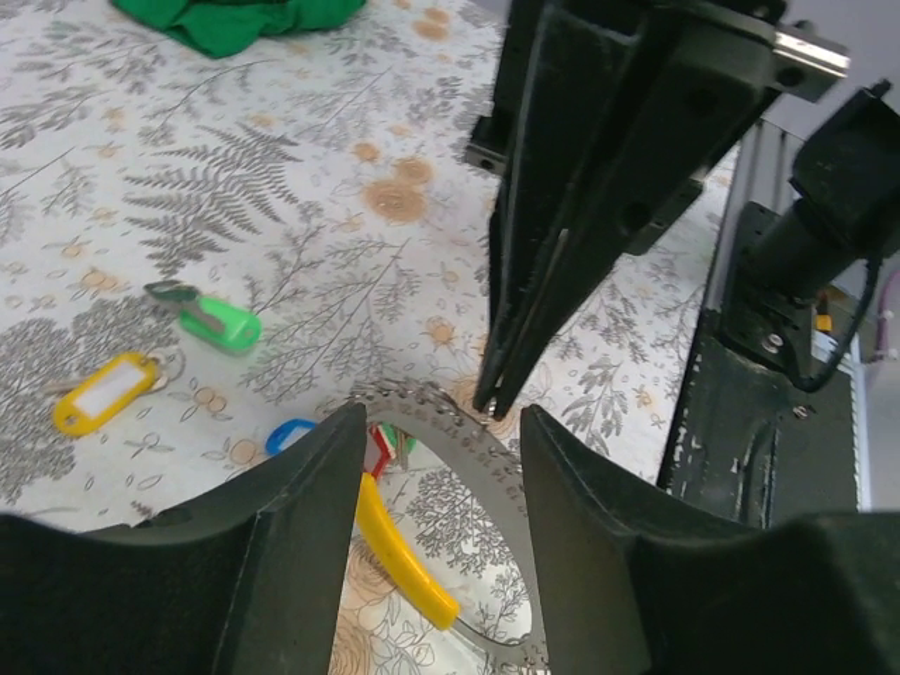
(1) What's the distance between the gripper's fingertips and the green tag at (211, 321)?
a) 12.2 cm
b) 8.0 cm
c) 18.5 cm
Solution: c
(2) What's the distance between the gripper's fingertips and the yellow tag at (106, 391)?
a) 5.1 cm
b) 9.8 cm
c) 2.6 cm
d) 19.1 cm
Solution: d
